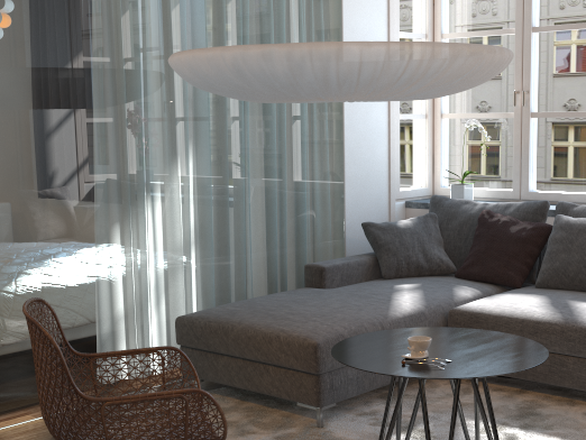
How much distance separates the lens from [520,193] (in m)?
6.42

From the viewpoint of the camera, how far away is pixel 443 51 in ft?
12.1

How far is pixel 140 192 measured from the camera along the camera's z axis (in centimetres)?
504

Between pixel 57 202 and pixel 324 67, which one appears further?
pixel 57 202

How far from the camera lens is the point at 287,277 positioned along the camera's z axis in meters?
5.86

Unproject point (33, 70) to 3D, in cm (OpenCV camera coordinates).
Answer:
(-116, -67, 456)

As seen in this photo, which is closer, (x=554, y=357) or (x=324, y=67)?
(x=324, y=67)

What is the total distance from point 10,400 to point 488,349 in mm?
2200

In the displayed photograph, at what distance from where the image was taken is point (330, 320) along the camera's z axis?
465 cm

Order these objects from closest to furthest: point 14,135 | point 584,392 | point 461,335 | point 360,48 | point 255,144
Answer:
point 360,48, point 461,335, point 14,135, point 584,392, point 255,144

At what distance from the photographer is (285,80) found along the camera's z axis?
3753 millimetres

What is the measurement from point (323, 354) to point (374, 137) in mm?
2334

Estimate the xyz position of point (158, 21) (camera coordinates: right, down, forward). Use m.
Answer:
(-0.67, -0.99, 5.06)

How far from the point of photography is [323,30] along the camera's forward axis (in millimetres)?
5967

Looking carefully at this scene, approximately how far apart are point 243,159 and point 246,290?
0.73 metres

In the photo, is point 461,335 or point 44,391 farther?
point 461,335

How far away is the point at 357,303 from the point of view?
501 centimetres

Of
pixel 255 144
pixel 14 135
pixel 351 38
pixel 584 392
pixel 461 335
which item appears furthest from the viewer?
pixel 351 38

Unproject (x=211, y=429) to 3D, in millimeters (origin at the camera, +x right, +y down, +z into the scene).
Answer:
(-292, 753, 3546)

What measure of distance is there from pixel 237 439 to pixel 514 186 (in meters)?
2.99

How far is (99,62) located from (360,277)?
77.0 inches

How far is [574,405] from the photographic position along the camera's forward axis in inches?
182

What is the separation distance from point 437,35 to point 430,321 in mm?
2518
